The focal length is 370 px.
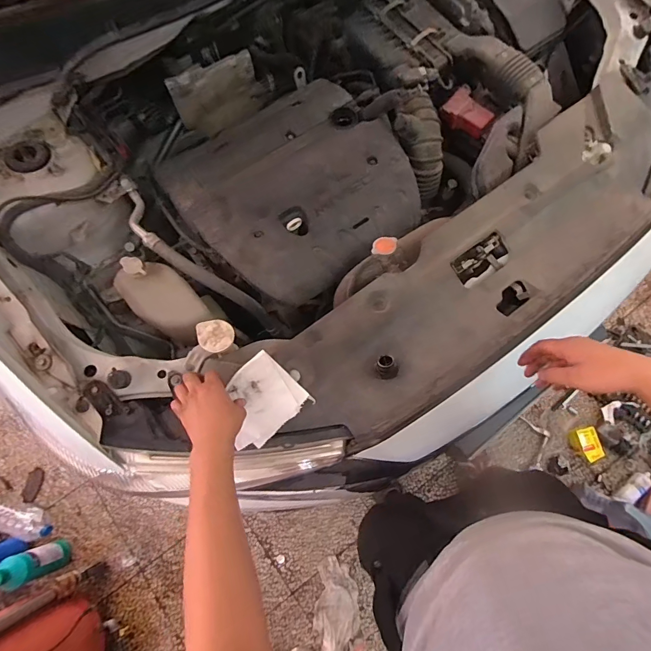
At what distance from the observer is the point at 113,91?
3.072ft

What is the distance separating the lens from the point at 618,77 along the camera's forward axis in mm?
804

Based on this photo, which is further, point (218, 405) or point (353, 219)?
point (353, 219)

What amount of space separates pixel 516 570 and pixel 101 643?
1.376m

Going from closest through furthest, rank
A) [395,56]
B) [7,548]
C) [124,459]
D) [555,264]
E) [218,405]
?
[218,405] < [124,459] < [555,264] < [395,56] < [7,548]

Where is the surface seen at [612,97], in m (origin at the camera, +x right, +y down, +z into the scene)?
(0.612, -0.482, 0.792)

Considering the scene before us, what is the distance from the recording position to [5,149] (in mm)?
740

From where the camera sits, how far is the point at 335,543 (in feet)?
4.246

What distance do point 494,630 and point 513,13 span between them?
120.8 cm

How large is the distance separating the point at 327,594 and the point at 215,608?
1101mm

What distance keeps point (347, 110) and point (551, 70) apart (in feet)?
2.131

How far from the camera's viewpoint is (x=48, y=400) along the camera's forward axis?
55.5 centimetres

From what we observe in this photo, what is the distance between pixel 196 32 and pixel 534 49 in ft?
2.682

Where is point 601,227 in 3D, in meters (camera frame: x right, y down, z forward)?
(0.526, -0.185, 0.692)

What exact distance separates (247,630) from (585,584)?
1.033 feet

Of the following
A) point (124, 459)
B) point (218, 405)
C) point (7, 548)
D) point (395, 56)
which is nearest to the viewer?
point (218, 405)

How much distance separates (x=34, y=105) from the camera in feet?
2.577

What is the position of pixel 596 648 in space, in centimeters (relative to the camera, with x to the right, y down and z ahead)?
(18.5, 22.0, 23.0)

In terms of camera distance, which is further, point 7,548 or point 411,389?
point 7,548

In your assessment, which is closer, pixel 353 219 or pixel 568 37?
pixel 353 219

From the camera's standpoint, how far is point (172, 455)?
23.92 inches

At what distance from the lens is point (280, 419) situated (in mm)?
620

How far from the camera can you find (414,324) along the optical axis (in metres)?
0.657
